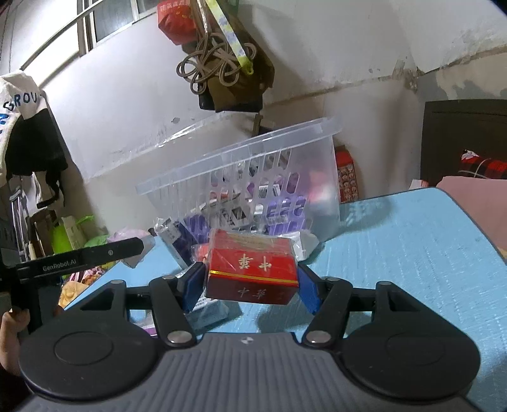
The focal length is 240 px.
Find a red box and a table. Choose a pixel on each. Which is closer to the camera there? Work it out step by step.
Red box: pixel (252, 269), depth ~ 11.9 cm
Table: pixel (412, 254), depth ~ 18.1 cm
Compare the depths: 11.9 < 18.1
Closer: red box
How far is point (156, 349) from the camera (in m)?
0.048
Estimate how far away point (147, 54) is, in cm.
84.7
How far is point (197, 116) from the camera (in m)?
0.944
